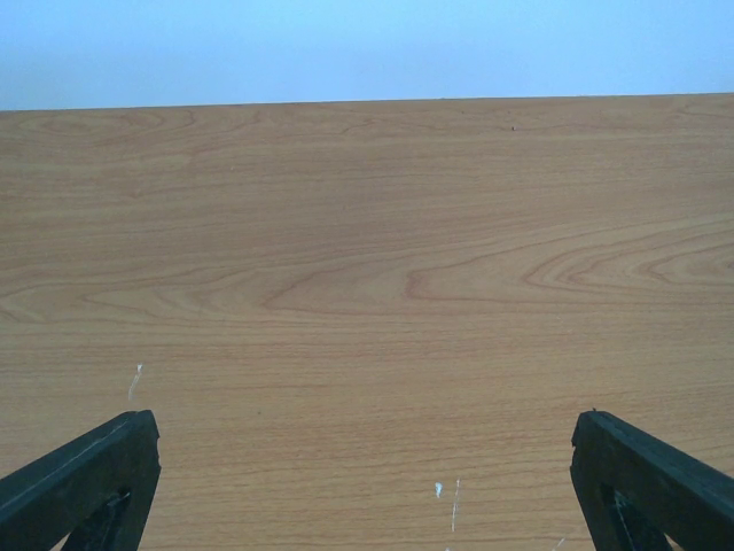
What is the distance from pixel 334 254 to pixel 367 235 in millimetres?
31

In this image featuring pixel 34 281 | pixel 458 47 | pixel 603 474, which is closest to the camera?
pixel 603 474

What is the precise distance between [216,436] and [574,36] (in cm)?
43.5

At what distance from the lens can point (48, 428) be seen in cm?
28.7

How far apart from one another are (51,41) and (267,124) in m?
0.19

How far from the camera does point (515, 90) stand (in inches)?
17.21

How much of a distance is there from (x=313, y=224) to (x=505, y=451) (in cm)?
21.7

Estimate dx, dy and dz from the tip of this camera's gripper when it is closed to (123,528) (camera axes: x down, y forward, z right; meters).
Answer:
(0.012, -0.013, -0.045)

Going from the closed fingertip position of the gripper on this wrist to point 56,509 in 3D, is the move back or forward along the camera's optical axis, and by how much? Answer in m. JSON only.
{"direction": "back", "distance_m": 0.030}

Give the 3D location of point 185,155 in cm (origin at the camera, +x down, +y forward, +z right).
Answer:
(-10.8, 39.5, -15.7)

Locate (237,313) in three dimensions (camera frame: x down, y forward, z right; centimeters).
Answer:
(2.6, 32.7, -9.1)

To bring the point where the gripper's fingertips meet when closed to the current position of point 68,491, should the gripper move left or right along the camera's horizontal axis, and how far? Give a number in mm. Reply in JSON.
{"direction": "left", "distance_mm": 46}

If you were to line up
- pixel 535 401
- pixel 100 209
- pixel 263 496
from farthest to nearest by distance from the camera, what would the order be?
pixel 100 209 → pixel 535 401 → pixel 263 496

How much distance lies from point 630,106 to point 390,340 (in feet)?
1.12

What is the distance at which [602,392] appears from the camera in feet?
1.00

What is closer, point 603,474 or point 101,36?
point 603,474

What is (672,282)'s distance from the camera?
0.35 m

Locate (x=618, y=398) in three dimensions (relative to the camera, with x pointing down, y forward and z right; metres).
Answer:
(0.082, 0.304, 0.175)

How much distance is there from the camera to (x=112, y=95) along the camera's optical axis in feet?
1.39

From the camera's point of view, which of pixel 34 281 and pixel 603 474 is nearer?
pixel 603 474

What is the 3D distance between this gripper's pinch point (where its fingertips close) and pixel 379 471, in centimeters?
20.4

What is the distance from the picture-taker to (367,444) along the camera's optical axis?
28.7cm

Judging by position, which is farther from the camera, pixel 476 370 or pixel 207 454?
pixel 476 370

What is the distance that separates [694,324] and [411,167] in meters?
0.25

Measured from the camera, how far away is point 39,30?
1.212ft

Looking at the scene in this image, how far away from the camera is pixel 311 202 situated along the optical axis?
37.4cm

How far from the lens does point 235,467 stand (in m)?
0.28
